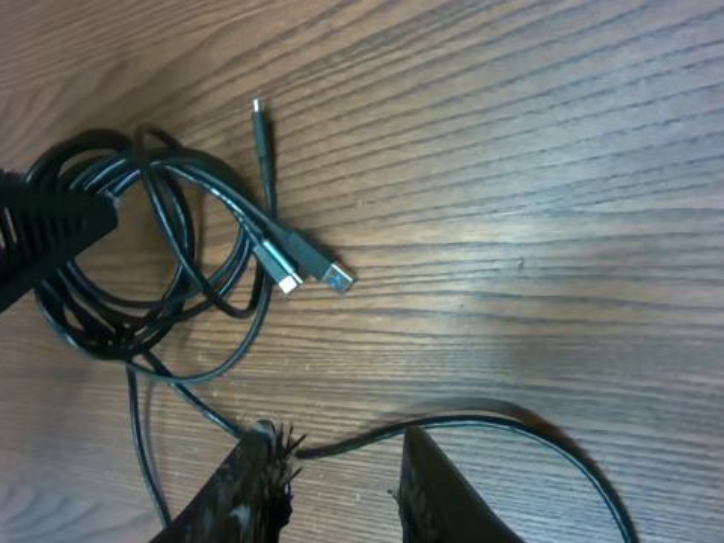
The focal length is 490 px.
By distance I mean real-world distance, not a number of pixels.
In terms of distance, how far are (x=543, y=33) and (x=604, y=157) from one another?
0.185ft

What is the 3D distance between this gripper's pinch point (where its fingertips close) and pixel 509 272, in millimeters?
136

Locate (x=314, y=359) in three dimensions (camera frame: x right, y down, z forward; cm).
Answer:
(-2.4, 4.5, 25.0)

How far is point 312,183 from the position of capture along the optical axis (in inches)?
9.63

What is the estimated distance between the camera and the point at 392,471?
0.237 metres

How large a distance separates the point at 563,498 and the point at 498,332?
0.074 m

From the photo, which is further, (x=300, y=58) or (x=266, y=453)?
(x=300, y=58)

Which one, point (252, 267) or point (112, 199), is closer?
point (112, 199)

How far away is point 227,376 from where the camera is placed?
27.3cm

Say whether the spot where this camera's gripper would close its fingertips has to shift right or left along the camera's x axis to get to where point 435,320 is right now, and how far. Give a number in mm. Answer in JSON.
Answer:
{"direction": "right", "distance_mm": 36}

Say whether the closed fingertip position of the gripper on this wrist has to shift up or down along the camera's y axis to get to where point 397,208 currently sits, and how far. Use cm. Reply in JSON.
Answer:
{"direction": "up", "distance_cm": 6.3}

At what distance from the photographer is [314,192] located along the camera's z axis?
24.4 centimetres

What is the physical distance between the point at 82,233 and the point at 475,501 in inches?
8.09

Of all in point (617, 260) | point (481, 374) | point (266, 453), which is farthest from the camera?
point (481, 374)

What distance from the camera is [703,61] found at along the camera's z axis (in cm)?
17.9

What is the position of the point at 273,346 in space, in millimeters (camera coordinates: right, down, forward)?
(-47, 40, 259)

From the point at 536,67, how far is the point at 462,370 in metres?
0.132

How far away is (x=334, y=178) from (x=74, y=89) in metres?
0.200

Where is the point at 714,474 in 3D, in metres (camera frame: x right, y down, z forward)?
(0.132, 0.076, 0.185)

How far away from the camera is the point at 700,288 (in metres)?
0.183

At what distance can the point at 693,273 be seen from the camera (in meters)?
0.184

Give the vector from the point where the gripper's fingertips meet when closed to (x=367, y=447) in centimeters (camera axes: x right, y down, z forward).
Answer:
(0.5, 5.2, 14.6)

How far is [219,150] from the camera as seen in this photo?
26.7 cm

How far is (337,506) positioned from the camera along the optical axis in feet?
0.820

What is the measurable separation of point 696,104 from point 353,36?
146 millimetres

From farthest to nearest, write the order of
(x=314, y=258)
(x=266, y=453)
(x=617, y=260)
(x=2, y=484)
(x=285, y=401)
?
(x=2, y=484)
(x=285, y=401)
(x=314, y=258)
(x=617, y=260)
(x=266, y=453)

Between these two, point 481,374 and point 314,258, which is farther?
point 314,258
